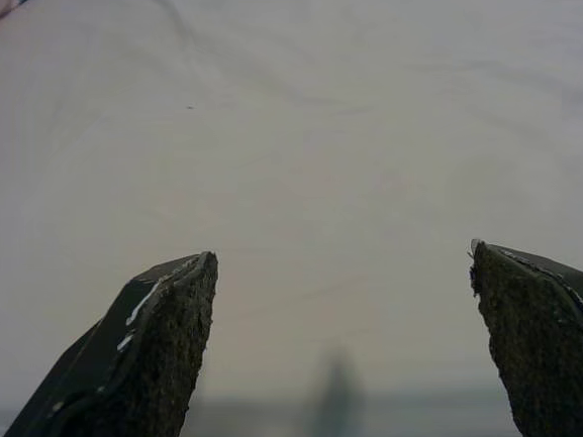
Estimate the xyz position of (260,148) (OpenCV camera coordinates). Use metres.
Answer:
(-0.021, -0.047, 0.276)

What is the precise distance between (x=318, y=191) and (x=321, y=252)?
0.044 meters

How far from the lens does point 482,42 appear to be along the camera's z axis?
0.329 metres

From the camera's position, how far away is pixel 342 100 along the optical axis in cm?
29.9

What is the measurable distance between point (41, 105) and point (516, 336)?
1.268 feet

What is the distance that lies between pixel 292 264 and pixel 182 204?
8.4cm

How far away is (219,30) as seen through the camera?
38.7cm

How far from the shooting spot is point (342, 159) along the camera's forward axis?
0.853 feet

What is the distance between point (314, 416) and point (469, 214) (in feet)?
0.440

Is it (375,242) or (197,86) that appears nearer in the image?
(375,242)

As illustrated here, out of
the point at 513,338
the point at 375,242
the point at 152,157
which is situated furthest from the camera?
the point at 152,157

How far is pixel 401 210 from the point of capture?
0.230 metres

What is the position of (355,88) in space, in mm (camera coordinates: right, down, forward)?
(48, -98, 306)

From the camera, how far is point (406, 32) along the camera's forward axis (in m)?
0.350

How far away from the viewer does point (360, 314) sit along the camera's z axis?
7.73 inches

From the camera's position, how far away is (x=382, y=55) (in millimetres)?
331

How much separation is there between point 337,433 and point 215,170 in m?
0.170

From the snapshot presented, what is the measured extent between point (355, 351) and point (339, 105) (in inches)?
7.07

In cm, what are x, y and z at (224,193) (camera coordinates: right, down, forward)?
(-4.1, -1.5, 25.4)

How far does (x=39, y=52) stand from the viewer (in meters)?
0.408

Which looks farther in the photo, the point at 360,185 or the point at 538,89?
the point at 538,89

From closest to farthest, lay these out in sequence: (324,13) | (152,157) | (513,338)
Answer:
(513,338)
(152,157)
(324,13)

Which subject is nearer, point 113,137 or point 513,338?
point 513,338
